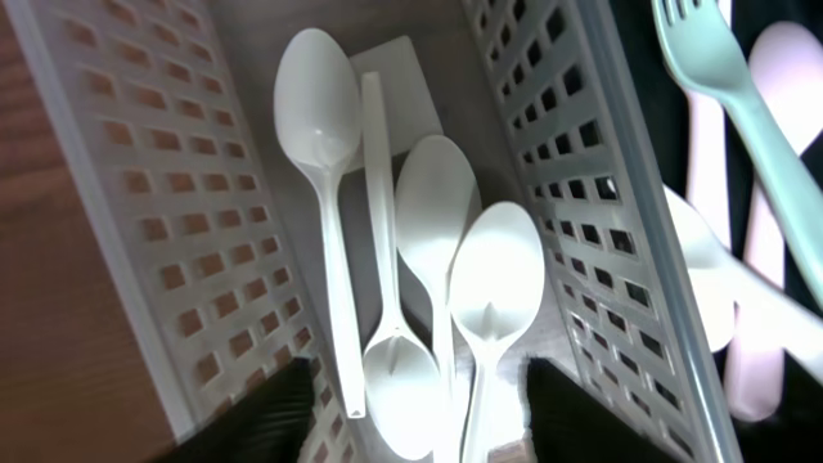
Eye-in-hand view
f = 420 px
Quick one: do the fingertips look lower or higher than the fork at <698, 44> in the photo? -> lower
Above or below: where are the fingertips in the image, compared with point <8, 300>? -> below
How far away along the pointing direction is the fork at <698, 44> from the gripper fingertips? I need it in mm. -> 96 mm
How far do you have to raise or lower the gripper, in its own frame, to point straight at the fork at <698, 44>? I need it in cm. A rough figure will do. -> up by 7 cm
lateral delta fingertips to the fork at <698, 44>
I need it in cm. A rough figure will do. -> right by 10 cm
